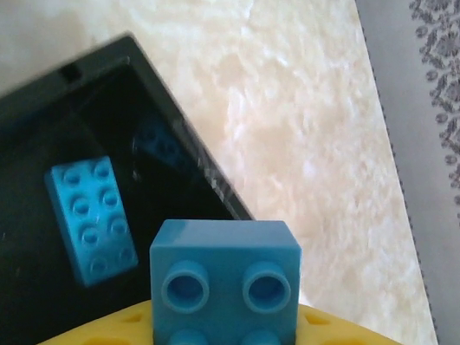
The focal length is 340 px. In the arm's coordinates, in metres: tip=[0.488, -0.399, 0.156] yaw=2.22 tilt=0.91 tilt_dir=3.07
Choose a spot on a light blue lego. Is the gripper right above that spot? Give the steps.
Light blue lego: pixel (225, 308)
Spot straight below the gripper: (75, 288)
Offset right in the image ≈ -0.014 m (measured parallel to the ground, though from here the point appears right of the landing spot)
Offset up in the image ≈ 0.006 m (measured parallel to the ground, though from here the point appears below the landing spot)
Image right, in the arm's axes = (cos(yaw), sin(yaw)) = (cos(2.22), sin(2.22)) = (-0.605, 0.797)
Image up, in the arm's axes = (-sin(yaw), cos(yaw)) = (-0.797, -0.605)
Move = offset right · image right + offset up · image up = -0.014 · (-0.605, 0.797) + 0.006 · (-0.797, -0.605) = (0.004, -0.015) m
Target = tip + move = (0.488, -0.399) + (0.004, -0.015) = (0.492, -0.414) m
Distance to move = √(0.004² + (-0.015)²) = 0.016 m
Lined up (within 0.02 m)? 0.016 < 0.02, so yes
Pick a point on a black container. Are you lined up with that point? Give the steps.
Black container: pixel (2, 159)
Spot straight below the gripper: (75, 288)
Offset right in the image ≈ -0.043 m
Offset up in the image ≈ 0.066 m
Image right, in the arm's axes = (cos(yaw), sin(yaw)) = (cos(2.22), sin(2.22)) = (-0.605, 0.797)
Image up, in the arm's axes = (-sin(yaw), cos(yaw)) = (-0.797, -0.605)
Move = offset right · image right + offset up · image up = -0.043 · (-0.605, 0.797) + 0.066 · (-0.797, -0.605) = (-0.027, -0.074) m
Target = tip + move = (0.488, -0.399) + (-0.027, -0.074) = (0.461, -0.473) m
Distance to move = √((-0.027)² + (-0.074)²) = 0.079 m
Lined up (within 0.02 m)? 0.079 ≥ 0.02, so no
